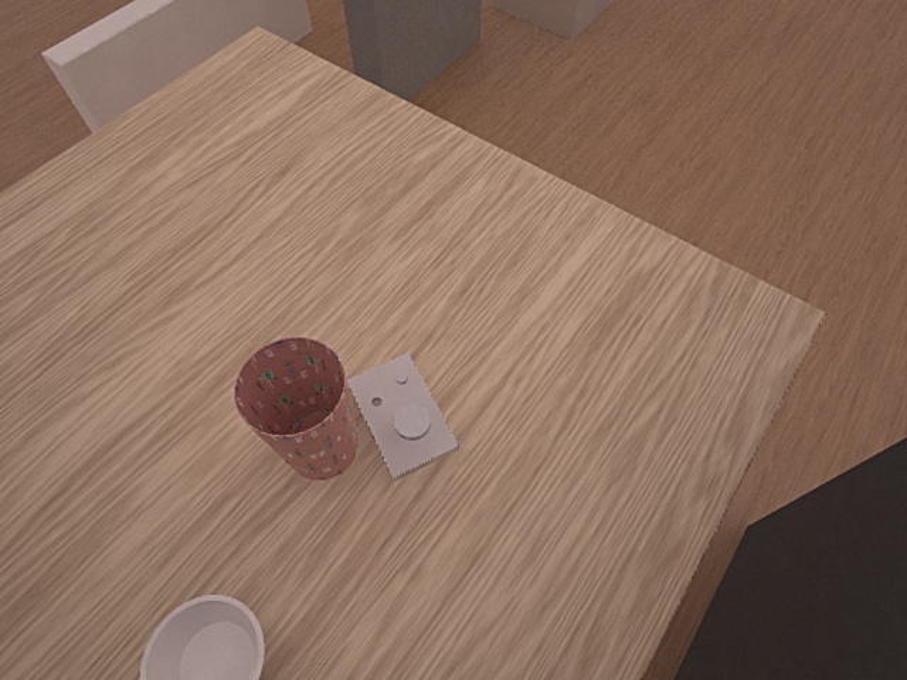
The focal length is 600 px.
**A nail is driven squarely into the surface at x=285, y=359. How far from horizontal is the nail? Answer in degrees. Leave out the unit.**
3

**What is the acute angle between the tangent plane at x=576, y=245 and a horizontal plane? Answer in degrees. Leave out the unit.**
0

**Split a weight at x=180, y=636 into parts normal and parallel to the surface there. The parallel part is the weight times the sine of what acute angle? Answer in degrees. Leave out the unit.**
68

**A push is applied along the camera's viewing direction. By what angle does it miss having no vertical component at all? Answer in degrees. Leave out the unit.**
59

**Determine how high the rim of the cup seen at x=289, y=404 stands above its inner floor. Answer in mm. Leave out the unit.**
139

